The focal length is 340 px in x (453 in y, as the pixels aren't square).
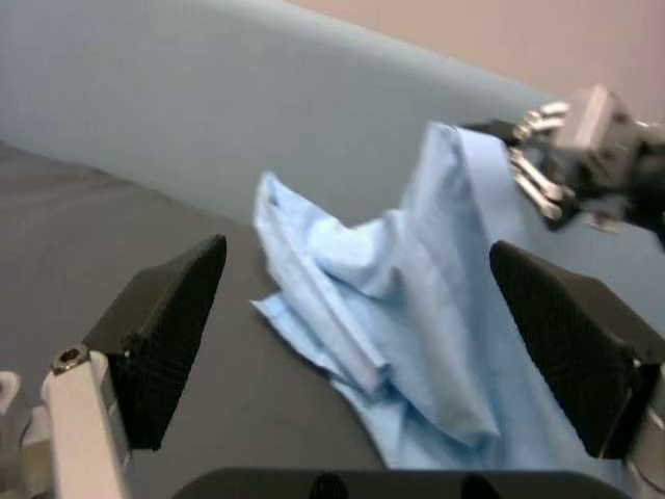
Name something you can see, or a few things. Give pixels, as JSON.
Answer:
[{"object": "peak", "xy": [457, 197]}]

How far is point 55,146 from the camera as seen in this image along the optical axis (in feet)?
2.646

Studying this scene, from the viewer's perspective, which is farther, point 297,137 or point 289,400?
point 297,137

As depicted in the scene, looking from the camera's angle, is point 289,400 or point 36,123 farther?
point 36,123

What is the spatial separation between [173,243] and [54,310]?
0.214m

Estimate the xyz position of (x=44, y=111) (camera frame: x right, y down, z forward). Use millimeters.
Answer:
(-665, -246, 778)

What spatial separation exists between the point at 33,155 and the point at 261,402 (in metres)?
0.766

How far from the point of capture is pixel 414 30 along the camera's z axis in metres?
0.718

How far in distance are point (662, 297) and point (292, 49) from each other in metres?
0.837

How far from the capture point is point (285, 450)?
0.387 metres

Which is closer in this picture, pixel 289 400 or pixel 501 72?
pixel 289 400

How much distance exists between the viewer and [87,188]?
0.723 m

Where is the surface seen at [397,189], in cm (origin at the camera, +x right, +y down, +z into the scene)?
(15.6, -10.7, 77.1)

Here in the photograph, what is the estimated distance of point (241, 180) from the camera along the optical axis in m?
0.804

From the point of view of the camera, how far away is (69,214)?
2.076 ft

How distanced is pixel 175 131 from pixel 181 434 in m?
0.583

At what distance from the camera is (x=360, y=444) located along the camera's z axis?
418 mm

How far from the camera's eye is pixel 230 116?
0.765 meters
